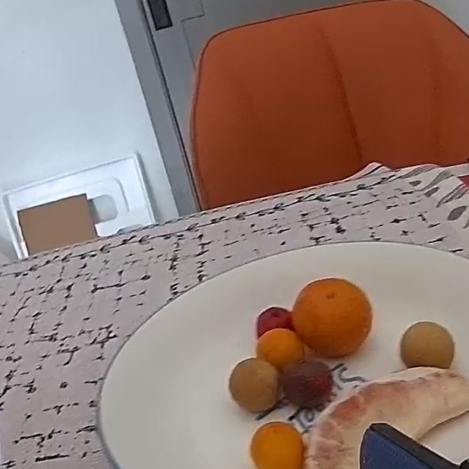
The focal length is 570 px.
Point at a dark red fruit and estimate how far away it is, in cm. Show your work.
Pixel: (310, 379)
Opposite edges: (282, 383), (333, 383)
Span in the image = 333 - 282 = 51 px
Actual span ≈ 2.3 cm
Depth = focal length · actual span / span in the image = 570 · 2.3 / 51 = 25.7 cm
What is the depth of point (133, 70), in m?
1.56
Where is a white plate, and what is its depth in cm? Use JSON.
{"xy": [174, 434], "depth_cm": 25.6}
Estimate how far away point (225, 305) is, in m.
0.31
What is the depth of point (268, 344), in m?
0.27
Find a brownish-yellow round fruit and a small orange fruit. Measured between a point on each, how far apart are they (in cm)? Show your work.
Brownish-yellow round fruit: at (255, 379), depth ≈ 25.6 cm
Small orange fruit: at (331, 314), depth ≈ 26.5 cm
Gap in the image plane ≈ 4.8 cm
Depth gap = 26.5 - 25.6 = 0.9 cm
Straight-line distance = √(gap in the image plane² + depth gap²) = √(4.8² + 0.9²) = 4.9 cm
